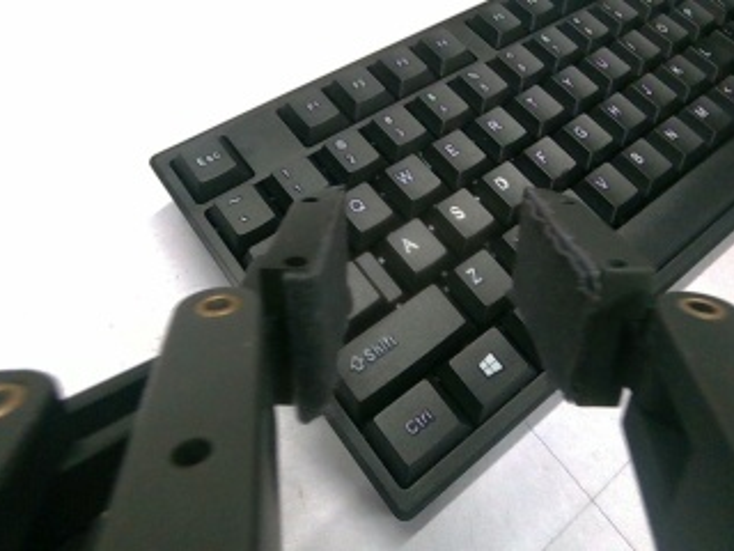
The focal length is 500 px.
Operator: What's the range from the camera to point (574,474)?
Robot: approximately 13.2 cm
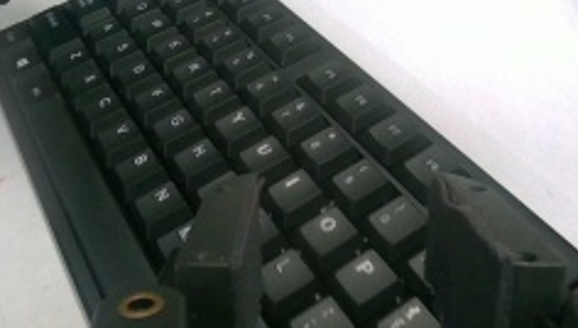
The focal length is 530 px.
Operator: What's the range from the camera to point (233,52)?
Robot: approximately 22.4 cm
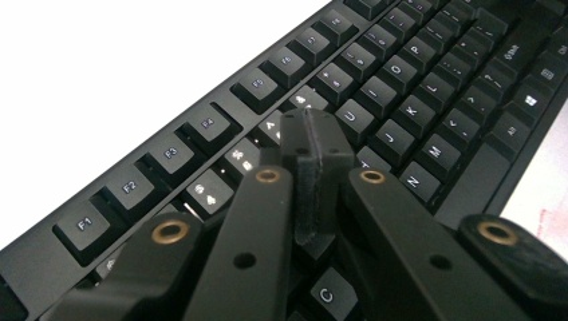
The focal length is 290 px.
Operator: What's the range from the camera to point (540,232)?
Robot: approximately 13.6 cm
